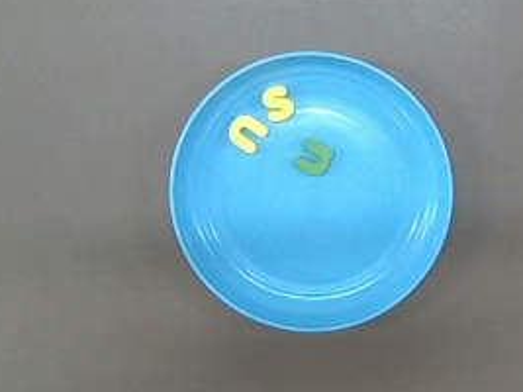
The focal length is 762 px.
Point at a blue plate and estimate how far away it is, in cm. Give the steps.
Location: (341, 255)
Opposite edges: (169, 192), (453, 192)
Size in pixels = 453 - 169 = 284 px
True size ≈ 19.7 cm
Distance = focal length * true size / size in pixels = 762 * 19.7 / 284 = 52.9 cm
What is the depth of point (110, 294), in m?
0.566
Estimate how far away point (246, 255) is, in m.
0.551
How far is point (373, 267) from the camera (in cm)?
55.3
